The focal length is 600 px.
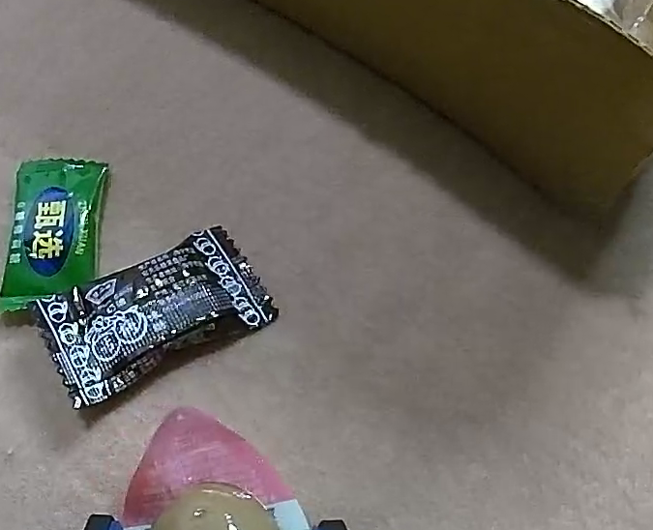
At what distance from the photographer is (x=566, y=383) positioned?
143 mm

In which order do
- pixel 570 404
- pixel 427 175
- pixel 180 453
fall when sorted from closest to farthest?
pixel 180 453, pixel 570 404, pixel 427 175

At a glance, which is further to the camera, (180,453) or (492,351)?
(492,351)

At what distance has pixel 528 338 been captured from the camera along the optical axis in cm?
14.6

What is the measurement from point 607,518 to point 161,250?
131mm

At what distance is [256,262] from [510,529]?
88 mm

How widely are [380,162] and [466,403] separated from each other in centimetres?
6.7

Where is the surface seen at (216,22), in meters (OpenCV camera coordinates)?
(-0.031, -0.078, 0.177)

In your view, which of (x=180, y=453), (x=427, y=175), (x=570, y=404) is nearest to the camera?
(x=180, y=453)

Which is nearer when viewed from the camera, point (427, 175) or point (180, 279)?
point (180, 279)

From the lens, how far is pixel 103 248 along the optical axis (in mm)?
140

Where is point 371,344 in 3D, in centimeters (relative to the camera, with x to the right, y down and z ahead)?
(1.1, 1.8, 13.9)

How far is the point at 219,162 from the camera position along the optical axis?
0.507 feet

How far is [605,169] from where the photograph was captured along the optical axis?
0.141m

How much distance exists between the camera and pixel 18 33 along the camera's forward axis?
6.66 inches

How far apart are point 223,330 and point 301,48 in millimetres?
94

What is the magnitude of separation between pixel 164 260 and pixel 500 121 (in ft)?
0.310

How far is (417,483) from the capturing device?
0.127 meters

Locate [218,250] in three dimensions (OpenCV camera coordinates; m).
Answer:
(-0.026, -0.004, 0.142)

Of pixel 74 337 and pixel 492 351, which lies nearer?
pixel 74 337

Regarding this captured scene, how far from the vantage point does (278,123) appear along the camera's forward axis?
0.533 ft

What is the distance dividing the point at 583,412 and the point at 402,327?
0.174ft

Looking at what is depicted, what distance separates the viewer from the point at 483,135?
6.46 inches
